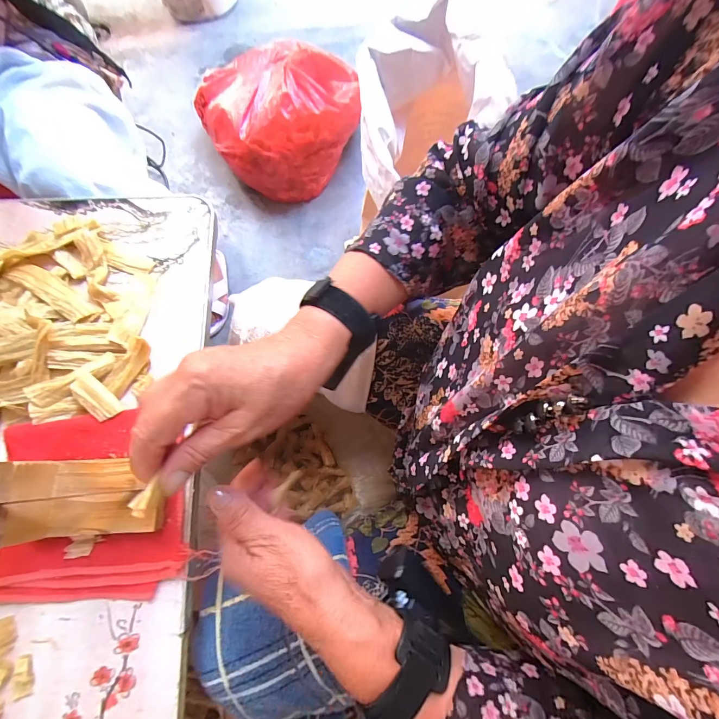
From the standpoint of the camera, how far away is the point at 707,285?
126 mm

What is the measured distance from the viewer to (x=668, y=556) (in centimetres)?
13.6

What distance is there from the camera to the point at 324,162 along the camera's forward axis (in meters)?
0.941

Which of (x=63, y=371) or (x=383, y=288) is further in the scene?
(x=63, y=371)

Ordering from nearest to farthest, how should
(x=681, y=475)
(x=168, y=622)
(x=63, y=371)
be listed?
(x=681, y=475), (x=168, y=622), (x=63, y=371)

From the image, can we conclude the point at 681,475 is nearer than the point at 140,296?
Yes

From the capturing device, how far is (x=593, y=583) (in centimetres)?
15.8

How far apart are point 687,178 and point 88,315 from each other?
0.455 m

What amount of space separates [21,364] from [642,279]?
1.523 ft

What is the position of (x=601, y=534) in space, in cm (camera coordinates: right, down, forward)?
(10.7, 7.7, 15.6)

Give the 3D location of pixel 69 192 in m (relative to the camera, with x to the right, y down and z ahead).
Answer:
(-0.394, -0.227, 0.479)

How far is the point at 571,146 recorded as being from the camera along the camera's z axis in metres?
0.200

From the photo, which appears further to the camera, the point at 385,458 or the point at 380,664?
the point at 385,458

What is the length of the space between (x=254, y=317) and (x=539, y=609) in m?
0.341

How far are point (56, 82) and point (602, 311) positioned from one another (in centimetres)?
74.8

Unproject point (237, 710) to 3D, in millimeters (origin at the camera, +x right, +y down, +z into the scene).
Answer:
(-103, 295, 297)

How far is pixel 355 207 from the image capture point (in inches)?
39.38

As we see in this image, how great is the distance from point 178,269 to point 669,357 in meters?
0.407

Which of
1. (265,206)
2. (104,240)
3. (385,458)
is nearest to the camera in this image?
(104,240)

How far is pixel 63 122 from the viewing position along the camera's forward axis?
0.508 metres

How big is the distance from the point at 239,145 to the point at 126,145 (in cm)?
32.2

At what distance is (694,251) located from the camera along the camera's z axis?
0.135m

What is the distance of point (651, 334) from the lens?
0.462 feet
